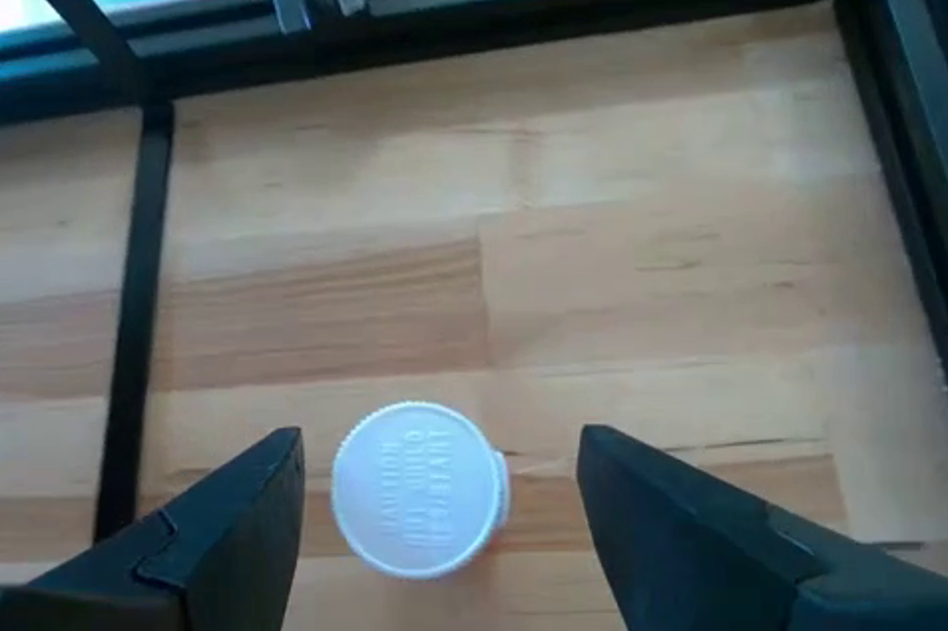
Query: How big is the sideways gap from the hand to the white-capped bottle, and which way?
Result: For the fingers to line up with the white-capped bottle, the hand should shift 6 millimeters left.
